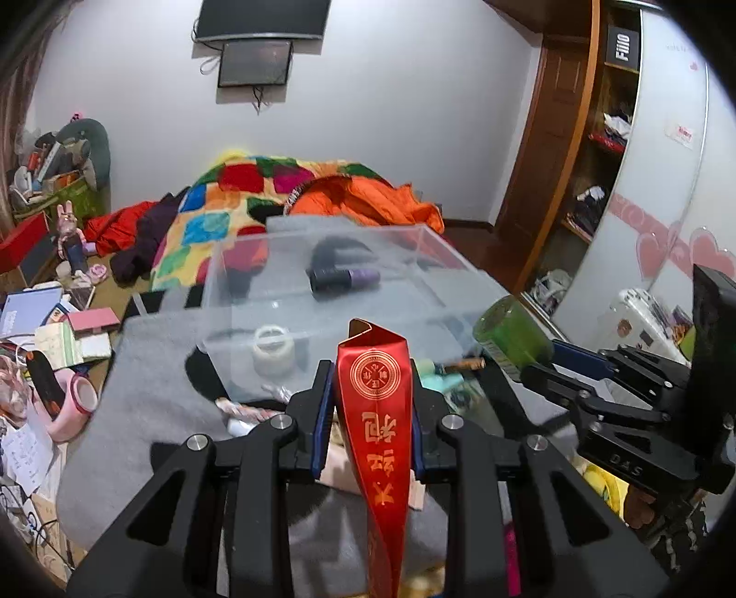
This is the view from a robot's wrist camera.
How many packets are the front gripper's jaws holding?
Just one
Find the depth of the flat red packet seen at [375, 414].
Roughly 8.9 cm
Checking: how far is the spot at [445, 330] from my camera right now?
Roughly 23.8 cm
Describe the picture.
A black gripper holds a narrow red packet with gold Chinese characters in front of a clear plastic bin on a grey cloth, with another gripper holding a green cylindrical object at the right and a cluttered bedroom behind.
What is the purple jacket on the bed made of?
The puffy jacket lying on the colorful bedding is orange, not purple, and its material can't be told for sure.
